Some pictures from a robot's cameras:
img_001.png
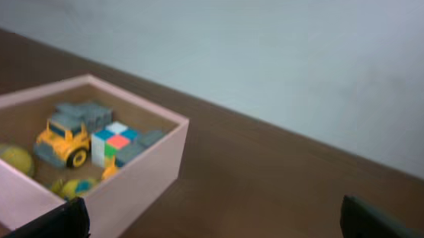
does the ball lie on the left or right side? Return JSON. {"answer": "left"}
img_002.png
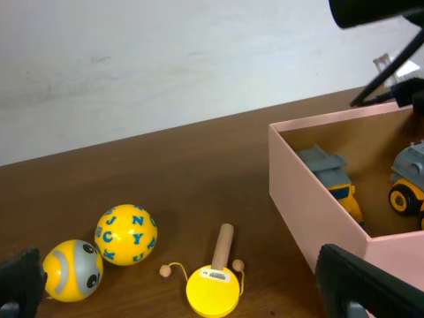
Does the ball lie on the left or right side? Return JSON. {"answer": "left"}
